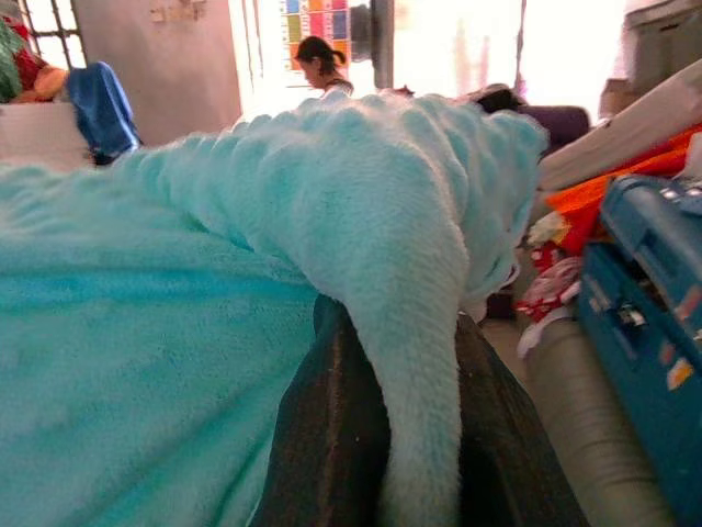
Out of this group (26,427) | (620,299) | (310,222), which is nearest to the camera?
(310,222)

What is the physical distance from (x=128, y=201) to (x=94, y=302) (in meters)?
0.04

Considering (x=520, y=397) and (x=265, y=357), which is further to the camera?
(x=265, y=357)

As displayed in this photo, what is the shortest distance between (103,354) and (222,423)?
0.111 ft

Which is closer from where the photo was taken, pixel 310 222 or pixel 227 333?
pixel 310 222

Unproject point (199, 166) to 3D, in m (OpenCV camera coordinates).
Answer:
(-0.042, -0.026, 0.126)

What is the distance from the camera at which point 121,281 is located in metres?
0.11

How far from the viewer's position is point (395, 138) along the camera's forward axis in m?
0.08

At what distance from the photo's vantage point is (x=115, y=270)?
113 millimetres

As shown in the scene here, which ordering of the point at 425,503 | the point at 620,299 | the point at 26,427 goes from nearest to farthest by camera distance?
the point at 425,503
the point at 26,427
the point at 620,299

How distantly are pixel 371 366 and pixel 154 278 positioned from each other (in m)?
0.07

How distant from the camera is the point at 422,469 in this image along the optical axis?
0.06 meters

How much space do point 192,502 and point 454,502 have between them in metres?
0.05

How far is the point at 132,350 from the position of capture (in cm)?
10.4

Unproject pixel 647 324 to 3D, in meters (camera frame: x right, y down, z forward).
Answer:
(0.447, 0.096, 0.667)

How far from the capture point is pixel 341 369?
0.200 feet

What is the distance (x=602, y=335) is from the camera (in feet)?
2.77

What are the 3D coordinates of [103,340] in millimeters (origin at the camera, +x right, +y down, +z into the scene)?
(-58, 19, 106)

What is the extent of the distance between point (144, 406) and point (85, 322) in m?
0.03

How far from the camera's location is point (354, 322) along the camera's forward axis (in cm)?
6.5

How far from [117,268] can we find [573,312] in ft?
3.65

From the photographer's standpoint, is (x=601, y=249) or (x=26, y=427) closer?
(x=26, y=427)

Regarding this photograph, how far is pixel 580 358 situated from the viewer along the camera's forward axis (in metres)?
0.91
